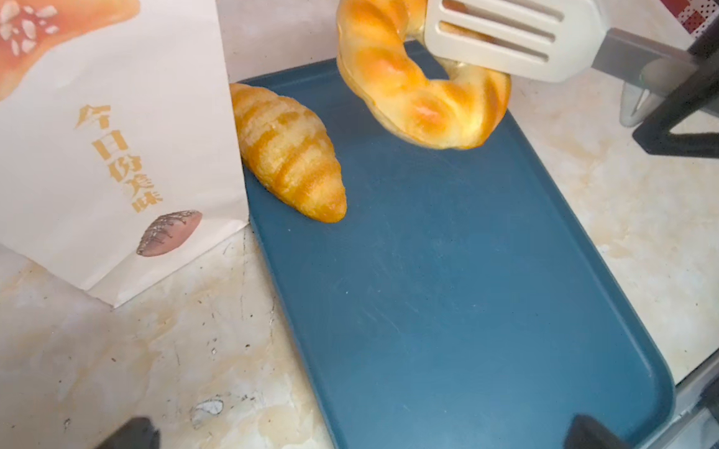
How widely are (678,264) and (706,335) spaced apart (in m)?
0.062

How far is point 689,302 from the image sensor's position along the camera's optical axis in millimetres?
390

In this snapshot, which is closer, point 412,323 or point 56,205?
point 56,205

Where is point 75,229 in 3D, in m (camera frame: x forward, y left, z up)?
(0.201, 0.135, -0.002)

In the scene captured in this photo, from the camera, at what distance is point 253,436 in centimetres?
28.0

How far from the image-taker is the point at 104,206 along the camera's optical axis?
0.671 feet

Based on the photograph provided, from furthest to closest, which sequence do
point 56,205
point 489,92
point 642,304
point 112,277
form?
1. point 642,304
2. point 112,277
3. point 489,92
4. point 56,205

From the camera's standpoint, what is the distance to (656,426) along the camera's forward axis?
0.329 m

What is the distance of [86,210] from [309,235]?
0.163 meters

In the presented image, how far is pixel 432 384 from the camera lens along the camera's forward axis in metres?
0.311

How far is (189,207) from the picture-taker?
10.22 inches

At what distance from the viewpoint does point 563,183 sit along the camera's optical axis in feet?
1.343

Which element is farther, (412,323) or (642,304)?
(642,304)

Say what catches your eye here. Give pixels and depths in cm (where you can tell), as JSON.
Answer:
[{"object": "teal tray", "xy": [452, 288], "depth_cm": 34.0}, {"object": "golden ring doughnut", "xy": [375, 49]}, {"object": "striped croissant", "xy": [291, 151], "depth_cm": 30.8}, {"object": "paper bag", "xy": [13, 126], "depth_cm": 13.8}]

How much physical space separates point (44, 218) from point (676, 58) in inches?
11.19

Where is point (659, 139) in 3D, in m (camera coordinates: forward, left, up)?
(0.199, -0.144, 0.039)

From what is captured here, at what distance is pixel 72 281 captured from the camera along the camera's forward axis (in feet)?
0.747

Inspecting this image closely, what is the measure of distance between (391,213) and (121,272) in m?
0.200
